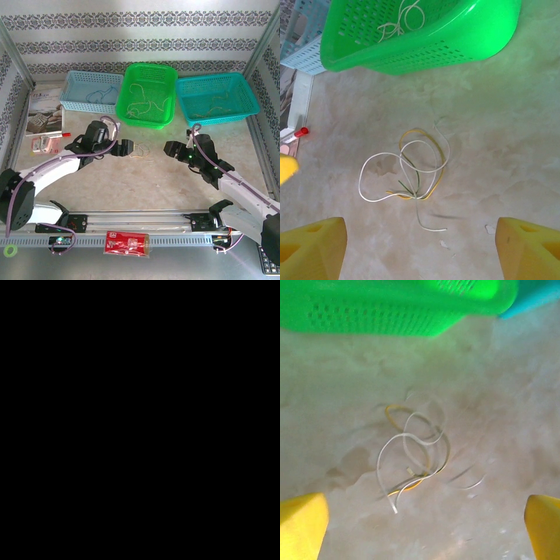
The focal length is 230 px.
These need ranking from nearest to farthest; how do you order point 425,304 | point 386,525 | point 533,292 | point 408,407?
point 425,304, point 386,525, point 408,407, point 533,292

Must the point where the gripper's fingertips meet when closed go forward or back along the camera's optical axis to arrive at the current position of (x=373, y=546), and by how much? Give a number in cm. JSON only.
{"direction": "forward", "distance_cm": 9.4}

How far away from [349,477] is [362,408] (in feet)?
0.212

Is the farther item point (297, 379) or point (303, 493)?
point (297, 379)

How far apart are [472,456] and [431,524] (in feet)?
0.284

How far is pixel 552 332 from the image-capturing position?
43.6cm

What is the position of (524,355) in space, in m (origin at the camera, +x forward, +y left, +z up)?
(0.368, -0.169, 0.104)

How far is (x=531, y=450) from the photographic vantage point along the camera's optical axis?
1.011 ft

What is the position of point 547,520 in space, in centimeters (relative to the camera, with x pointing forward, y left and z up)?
(7.8, -4.4, -3.5)

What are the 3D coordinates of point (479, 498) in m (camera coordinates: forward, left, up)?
(0.247, -0.065, -0.085)

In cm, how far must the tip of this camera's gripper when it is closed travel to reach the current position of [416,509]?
12.9

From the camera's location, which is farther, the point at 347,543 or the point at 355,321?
the point at 355,321

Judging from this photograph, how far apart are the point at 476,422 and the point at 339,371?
0.538 feet

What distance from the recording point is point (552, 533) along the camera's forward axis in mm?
75

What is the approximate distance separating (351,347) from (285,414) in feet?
0.301

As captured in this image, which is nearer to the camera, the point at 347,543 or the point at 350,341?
the point at 347,543

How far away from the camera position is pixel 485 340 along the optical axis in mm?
334

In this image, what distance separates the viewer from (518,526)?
259 mm

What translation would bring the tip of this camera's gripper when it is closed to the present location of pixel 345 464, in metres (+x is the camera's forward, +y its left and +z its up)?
(0.105, 0.067, -0.003)

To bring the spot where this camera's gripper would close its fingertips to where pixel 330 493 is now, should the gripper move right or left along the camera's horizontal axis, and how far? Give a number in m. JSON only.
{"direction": "left", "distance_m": 0.075}

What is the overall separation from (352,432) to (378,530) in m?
0.087

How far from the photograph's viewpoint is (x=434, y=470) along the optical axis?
9.18 inches

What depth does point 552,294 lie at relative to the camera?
289 mm

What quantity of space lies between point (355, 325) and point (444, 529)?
0.209 m

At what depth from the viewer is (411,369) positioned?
0.852 ft

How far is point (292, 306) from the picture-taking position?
0.165 metres

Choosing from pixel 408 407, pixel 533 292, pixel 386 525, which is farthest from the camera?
pixel 533 292
